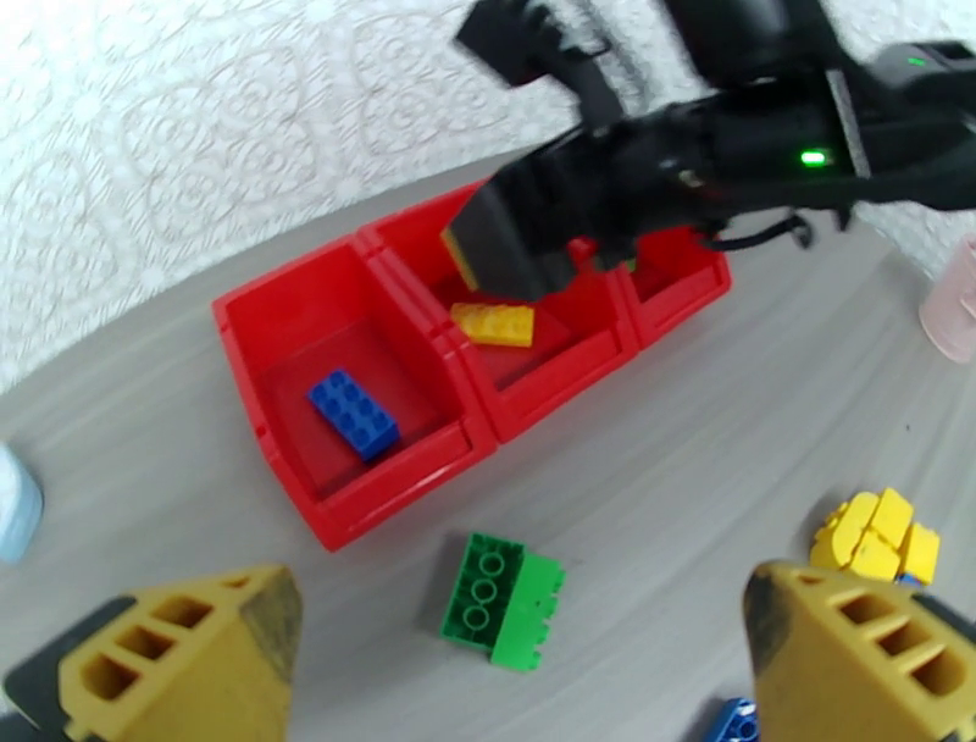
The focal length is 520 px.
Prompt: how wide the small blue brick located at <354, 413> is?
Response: 1.3 inches

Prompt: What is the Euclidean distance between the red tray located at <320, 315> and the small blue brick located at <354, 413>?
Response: 3.7 inches

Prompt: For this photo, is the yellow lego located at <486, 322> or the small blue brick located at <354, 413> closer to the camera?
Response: the small blue brick

